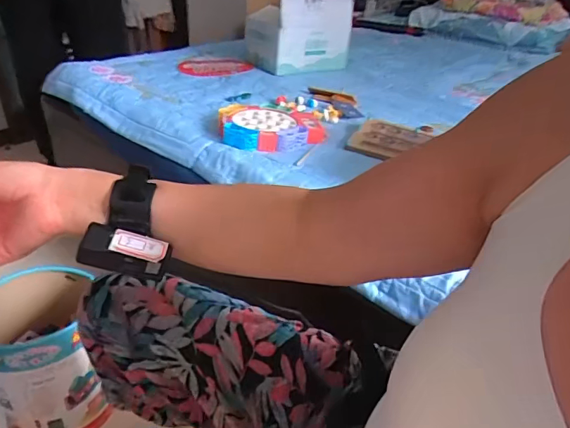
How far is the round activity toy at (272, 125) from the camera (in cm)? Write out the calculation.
Edges: (219, 124), (326, 136)
Physical size ≈ 23.5 cm
Size in the image = √((326 - 219)² + (136 - 124)²) = 108 px
Focal length ≈ 450 px
Distance from the camera = focal length × physical size / size in the image = 450 × 23.5 / 108 = 97.9 cm
